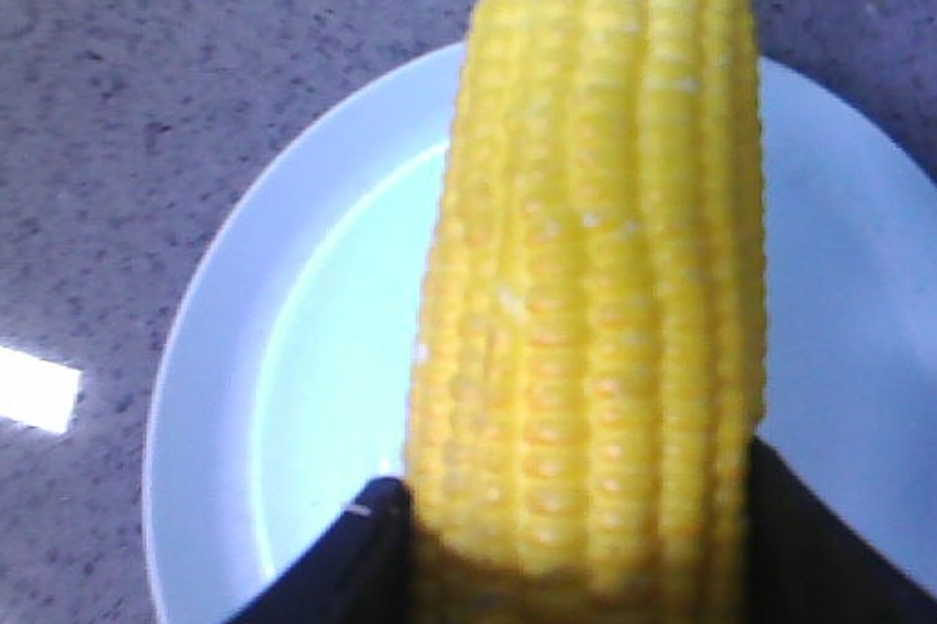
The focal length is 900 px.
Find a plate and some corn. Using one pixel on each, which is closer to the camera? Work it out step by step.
Plate: at (904, 410), depth ≈ 17.7 cm
Corn: at (588, 383), depth ≈ 9.2 cm
Depths: 9.2 < 17.7
Answer: corn
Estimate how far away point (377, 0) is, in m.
0.232
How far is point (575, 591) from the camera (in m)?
0.087
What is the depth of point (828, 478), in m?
0.183
